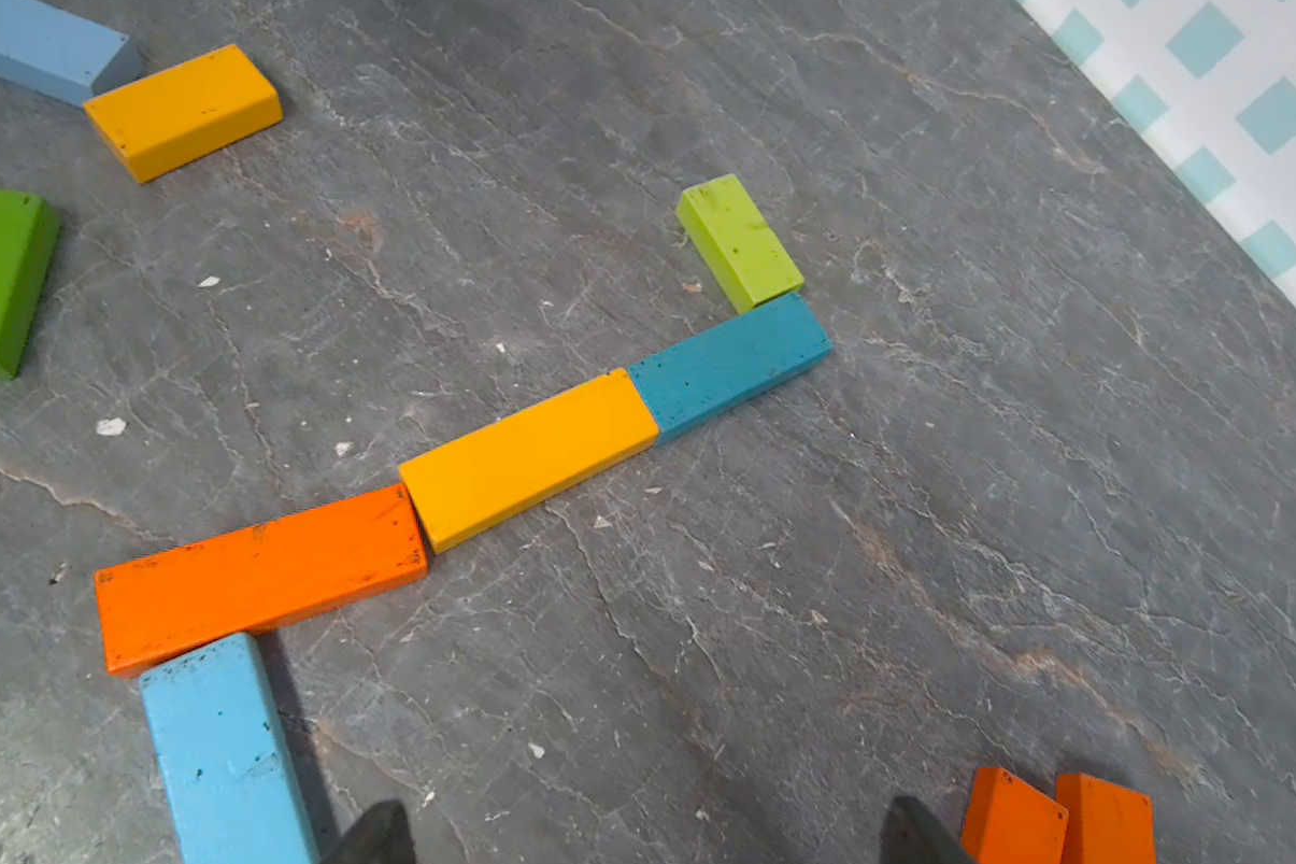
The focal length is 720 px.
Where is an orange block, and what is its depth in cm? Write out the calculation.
Location: (258, 575)
Opposite edges: (245, 530), (274, 629)
Size in pixels = √((274 − 245)² + (629 − 530)²) = 103 px
True size ≈ 3.1 cm
Depth = focal length × true size / size in pixels = 720 × 3.1 / 103 = 21.7 cm
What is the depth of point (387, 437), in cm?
26.3
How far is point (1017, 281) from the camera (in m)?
0.38
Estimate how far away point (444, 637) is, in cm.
24.2
